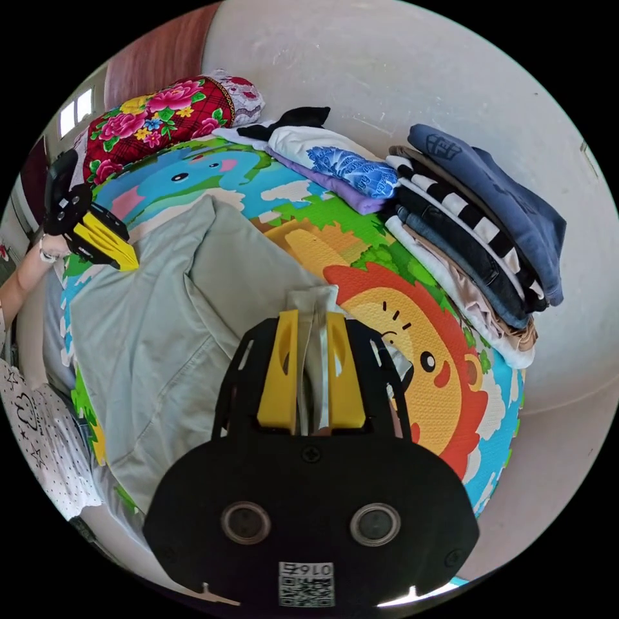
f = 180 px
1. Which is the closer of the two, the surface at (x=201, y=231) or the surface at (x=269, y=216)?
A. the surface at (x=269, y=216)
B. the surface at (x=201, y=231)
B. the surface at (x=201, y=231)
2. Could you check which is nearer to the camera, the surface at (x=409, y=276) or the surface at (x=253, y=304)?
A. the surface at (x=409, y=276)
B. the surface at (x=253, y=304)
B. the surface at (x=253, y=304)
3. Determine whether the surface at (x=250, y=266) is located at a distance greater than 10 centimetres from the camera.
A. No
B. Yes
B. Yes
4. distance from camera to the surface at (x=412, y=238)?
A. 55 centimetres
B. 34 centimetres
B. 34 centimetres
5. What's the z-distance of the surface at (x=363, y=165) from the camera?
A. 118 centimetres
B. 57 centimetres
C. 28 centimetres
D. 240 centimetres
C. 28 centimetres
